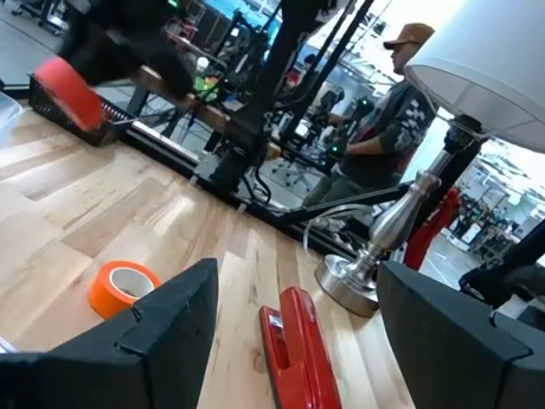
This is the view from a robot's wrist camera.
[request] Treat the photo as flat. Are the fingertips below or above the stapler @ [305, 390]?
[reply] above
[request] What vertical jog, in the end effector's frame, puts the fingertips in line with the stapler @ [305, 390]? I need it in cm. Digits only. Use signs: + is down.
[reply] 20.5
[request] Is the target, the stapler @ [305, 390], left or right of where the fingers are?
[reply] right
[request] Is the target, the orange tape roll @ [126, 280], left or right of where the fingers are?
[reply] left
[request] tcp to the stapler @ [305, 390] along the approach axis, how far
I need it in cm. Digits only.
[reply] 17.0
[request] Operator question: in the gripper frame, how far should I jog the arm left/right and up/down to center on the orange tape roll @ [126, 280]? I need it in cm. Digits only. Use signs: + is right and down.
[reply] -14.3, 12.6
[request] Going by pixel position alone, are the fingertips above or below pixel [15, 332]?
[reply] above
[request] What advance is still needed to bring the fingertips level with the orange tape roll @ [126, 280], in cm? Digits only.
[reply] 22.6
